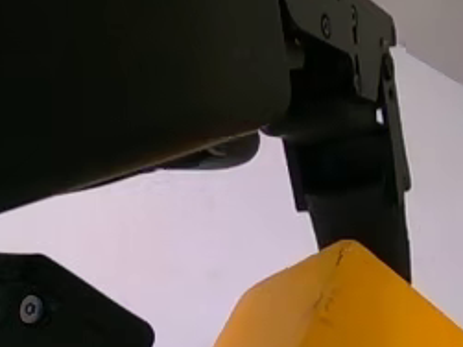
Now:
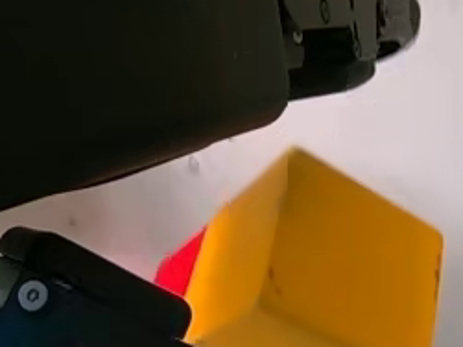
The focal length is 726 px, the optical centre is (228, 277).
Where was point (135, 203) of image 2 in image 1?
out of view
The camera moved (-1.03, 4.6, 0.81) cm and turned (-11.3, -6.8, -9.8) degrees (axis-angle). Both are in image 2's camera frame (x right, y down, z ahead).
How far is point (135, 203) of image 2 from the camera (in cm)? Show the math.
Same point in image 1: out of view, so can't triangulate
Estimated depth ≈ 27.4 cm
